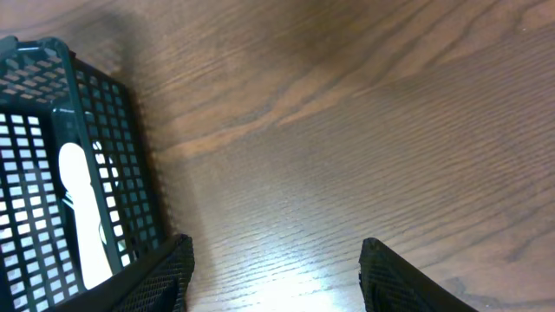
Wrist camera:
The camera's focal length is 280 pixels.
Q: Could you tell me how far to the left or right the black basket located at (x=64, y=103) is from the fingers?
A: It's 23 centimeters to the left.
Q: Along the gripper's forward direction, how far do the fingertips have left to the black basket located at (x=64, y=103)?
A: 23 centimeters in the pointing direction.
